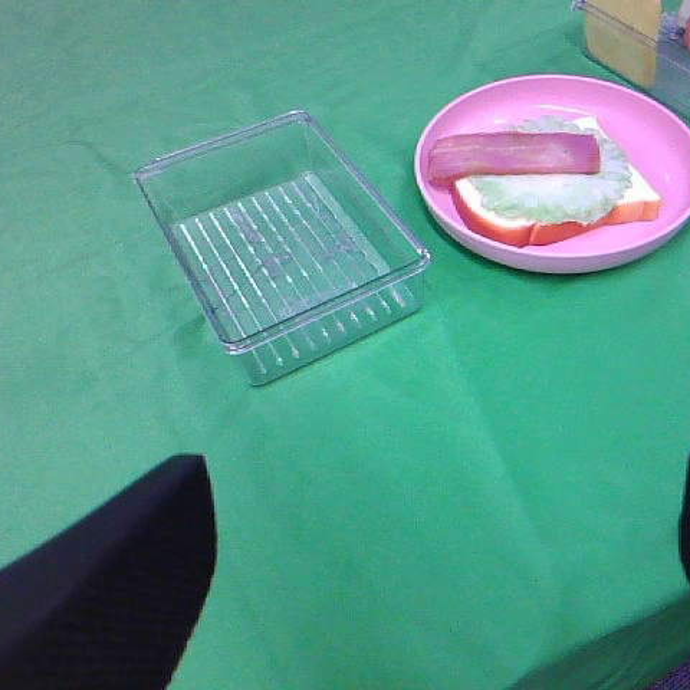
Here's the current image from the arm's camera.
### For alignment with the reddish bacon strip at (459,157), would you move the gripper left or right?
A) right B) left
A)

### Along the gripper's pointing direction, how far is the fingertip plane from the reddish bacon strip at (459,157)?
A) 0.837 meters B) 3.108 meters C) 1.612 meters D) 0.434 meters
D)

